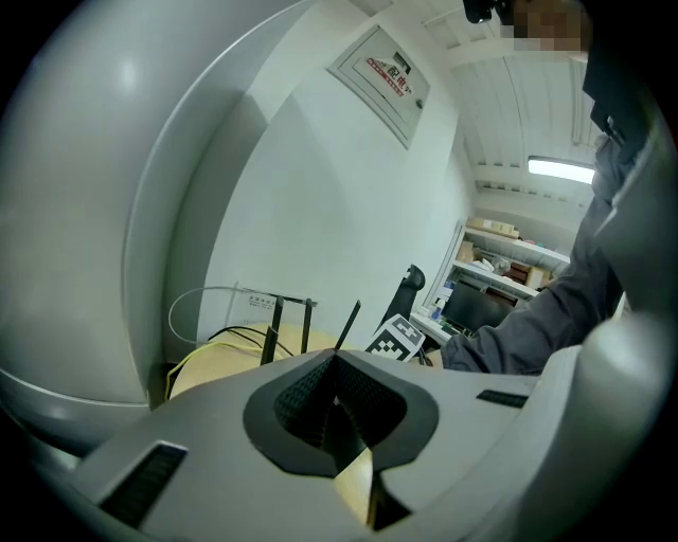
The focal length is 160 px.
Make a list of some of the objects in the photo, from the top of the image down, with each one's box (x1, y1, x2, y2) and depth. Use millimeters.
1. cardboard box: [457, 241, 474, 263], 1615 mm
2. black office chair: [379, 265, 426, 325], 1178 mm
3. black monitor: [442, 282, 513, 332], 1314 mm
4. cardboard box: [409, 349, 444, 369], 208 mm

